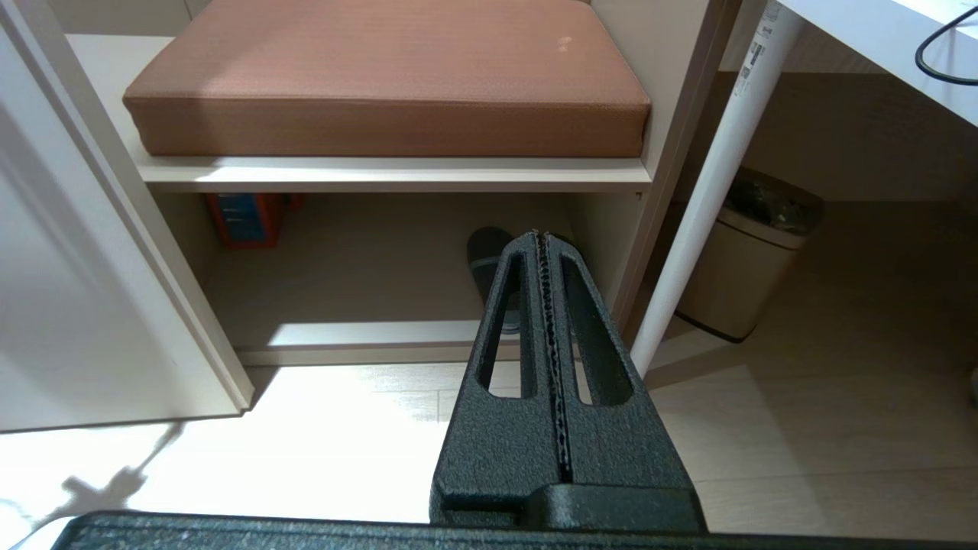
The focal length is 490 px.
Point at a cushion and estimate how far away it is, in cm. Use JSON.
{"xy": [290, 77], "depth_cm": 64.7}
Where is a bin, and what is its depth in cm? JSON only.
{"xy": [769, 218], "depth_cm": 83.6}
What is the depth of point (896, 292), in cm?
112.3
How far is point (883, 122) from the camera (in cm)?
122.8
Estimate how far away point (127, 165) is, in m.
0.554
